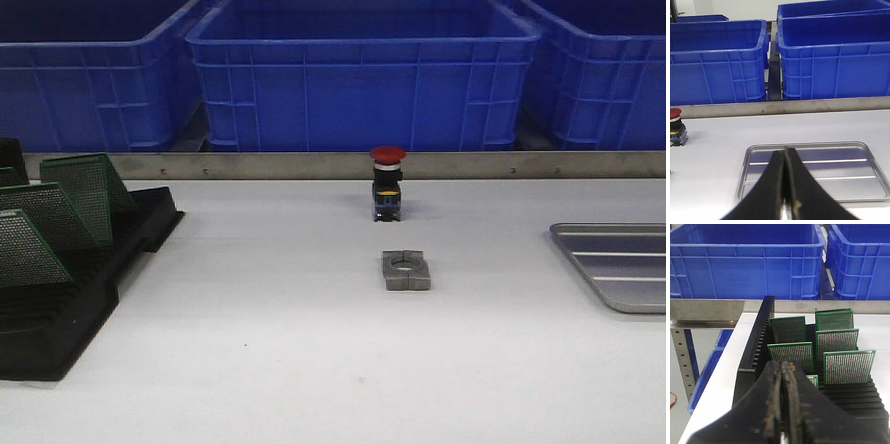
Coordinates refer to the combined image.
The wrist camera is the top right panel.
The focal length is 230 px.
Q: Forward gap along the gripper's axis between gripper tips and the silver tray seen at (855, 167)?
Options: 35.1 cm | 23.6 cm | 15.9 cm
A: 23.6 cm
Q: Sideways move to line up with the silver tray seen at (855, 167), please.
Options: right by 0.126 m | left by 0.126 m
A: right by 0.126 m
